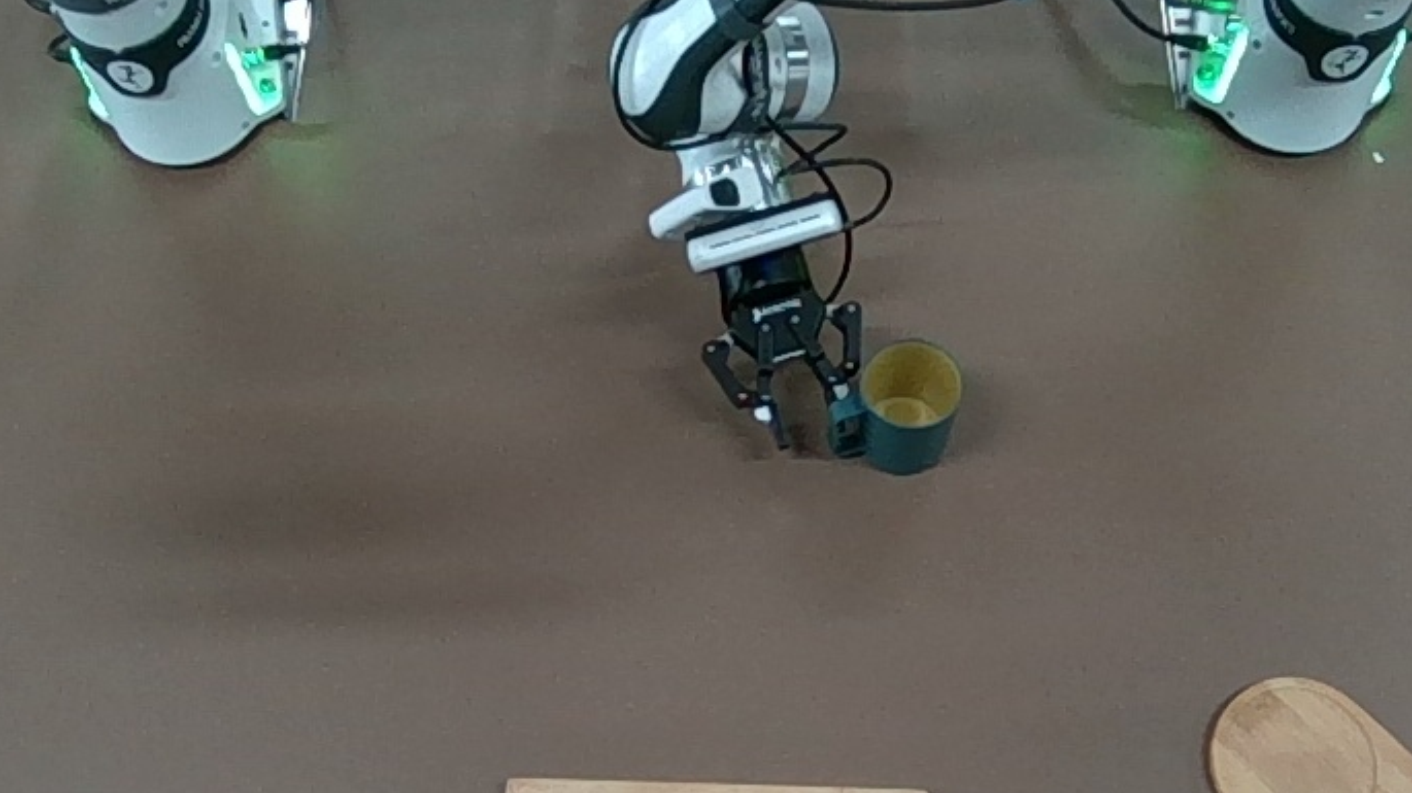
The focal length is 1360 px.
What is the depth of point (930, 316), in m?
1.222
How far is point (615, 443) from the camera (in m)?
1.184
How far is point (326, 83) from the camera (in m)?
1.335
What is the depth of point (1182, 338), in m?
1.205
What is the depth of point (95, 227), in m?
1.273
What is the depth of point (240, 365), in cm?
121.7
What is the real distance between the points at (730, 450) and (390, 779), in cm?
39.5
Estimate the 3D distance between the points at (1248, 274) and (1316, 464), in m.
0.190
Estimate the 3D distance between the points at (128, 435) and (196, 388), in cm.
7.1
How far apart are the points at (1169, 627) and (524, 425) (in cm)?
57.3
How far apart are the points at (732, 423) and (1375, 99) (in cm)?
68.7
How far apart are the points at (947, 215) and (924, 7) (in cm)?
23.7
